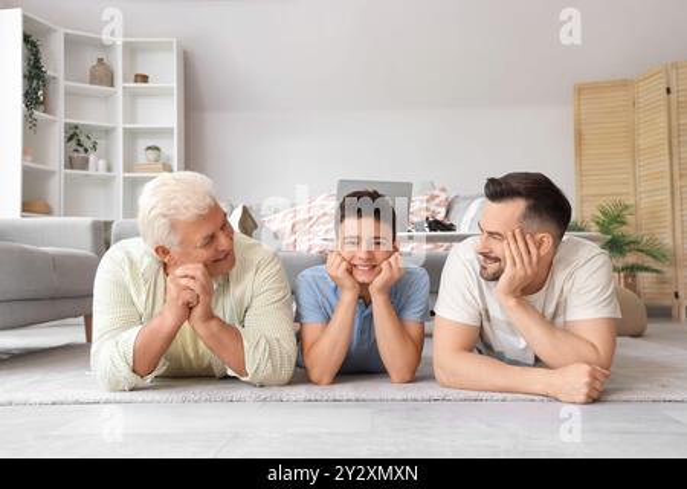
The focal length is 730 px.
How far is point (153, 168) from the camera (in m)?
5.859
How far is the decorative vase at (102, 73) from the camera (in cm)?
578.5
